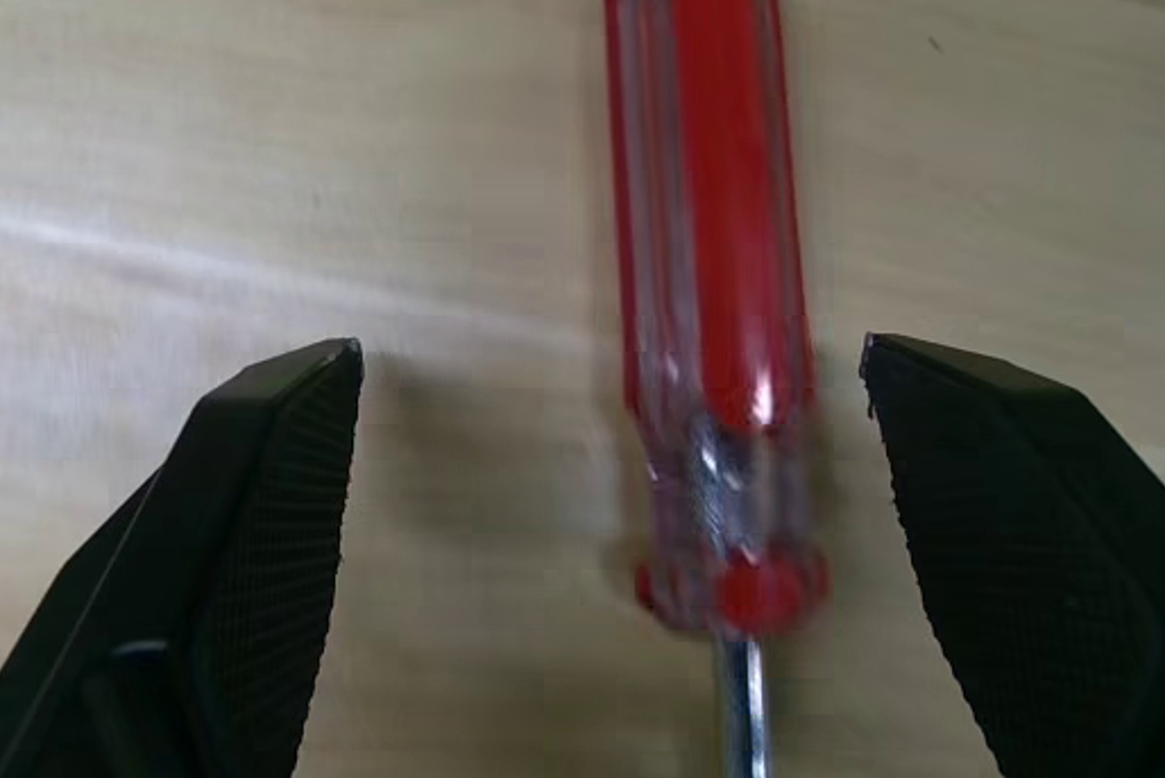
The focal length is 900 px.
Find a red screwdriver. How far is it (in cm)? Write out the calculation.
Pixel: (712, 291)
Endpoints: (624, 373), (809, 362)
Apparent size = sqrt((809 - 624)^2 + (373 - 362)^2) = 185 px
Actual size ≈ 2.3 cm
Distance from the camera = focal length * actual size / apparent size = 900 * 2.3 / 185 = 11.2 cm
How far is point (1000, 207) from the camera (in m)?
0.127
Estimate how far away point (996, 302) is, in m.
0.126
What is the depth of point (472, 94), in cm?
12.6
